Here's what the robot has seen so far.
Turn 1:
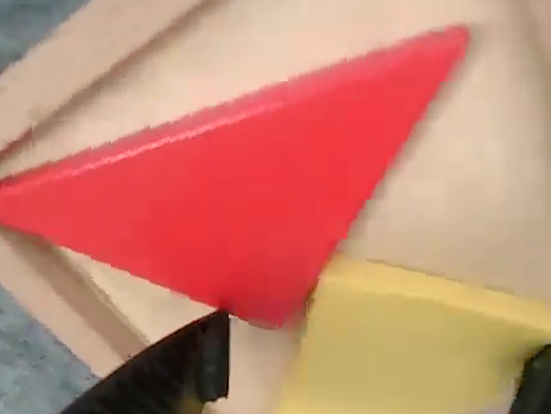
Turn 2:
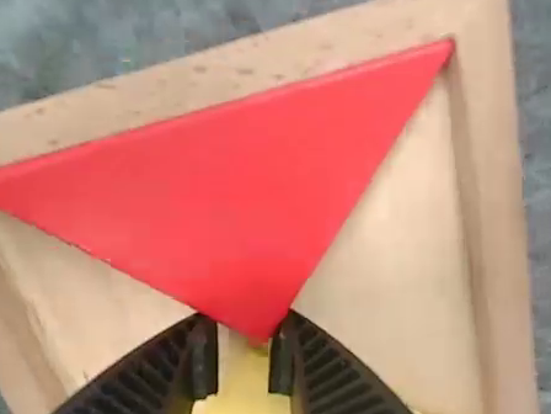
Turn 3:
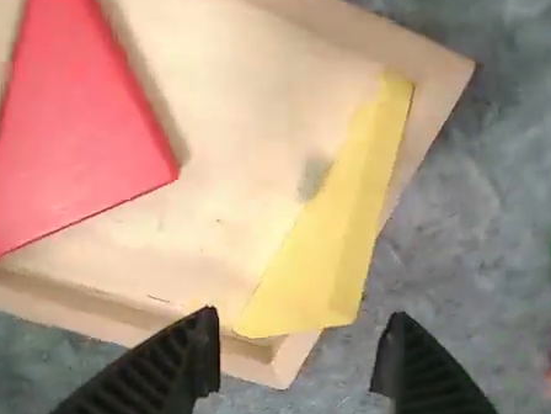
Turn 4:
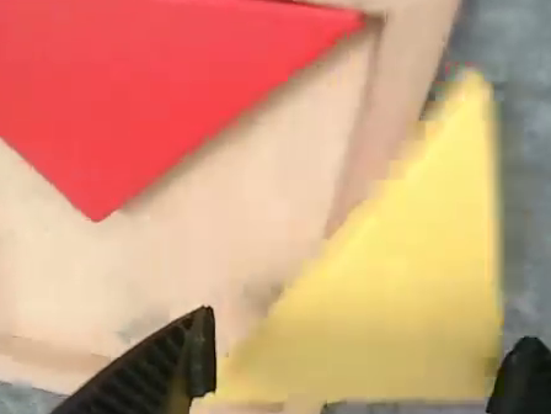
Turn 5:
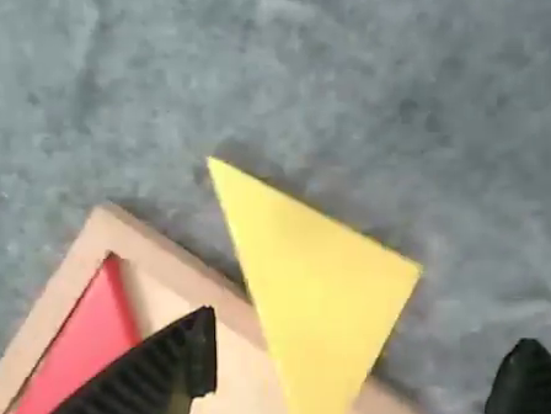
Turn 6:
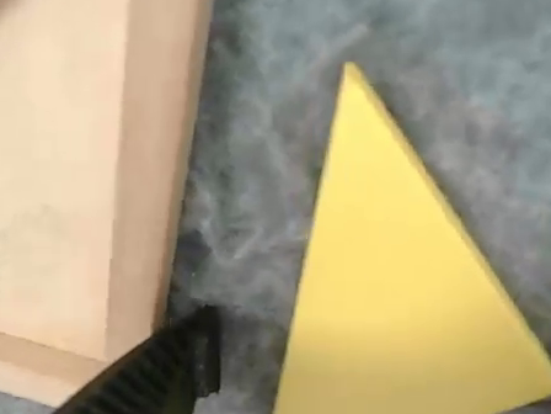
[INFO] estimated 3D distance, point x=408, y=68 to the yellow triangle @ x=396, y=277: 38 mm
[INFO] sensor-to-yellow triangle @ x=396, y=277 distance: 106 mm
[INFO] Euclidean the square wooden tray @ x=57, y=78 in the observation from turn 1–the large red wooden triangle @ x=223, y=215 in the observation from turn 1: 41 mm
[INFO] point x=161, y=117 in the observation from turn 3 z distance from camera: 166 mm
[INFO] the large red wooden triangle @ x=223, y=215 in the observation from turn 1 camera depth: 115 mm
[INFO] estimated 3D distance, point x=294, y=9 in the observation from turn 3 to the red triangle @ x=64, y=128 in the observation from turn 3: 74 mm
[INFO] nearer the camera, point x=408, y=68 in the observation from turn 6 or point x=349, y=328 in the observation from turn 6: Point x=408, y=68 in the observation from turn 6
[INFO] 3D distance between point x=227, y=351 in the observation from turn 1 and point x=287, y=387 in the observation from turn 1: 31 mm
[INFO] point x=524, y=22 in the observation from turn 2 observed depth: 130 mm
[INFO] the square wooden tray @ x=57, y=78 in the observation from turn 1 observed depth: 99 mm
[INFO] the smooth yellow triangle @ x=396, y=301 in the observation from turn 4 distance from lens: 133 mm
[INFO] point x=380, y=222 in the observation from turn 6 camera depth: 100 mm
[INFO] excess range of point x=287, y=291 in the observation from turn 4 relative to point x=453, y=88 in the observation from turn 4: 23 mm
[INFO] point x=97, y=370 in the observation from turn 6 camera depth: 132 mm
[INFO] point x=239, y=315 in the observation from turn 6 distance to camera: 121 mm
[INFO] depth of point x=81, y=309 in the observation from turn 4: 155 mm
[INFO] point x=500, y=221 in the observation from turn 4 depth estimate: 133 mm
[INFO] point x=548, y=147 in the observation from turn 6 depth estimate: 96 mm
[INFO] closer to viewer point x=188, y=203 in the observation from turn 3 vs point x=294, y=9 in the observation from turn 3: Point x=294, y=9 in the observation from turn 3
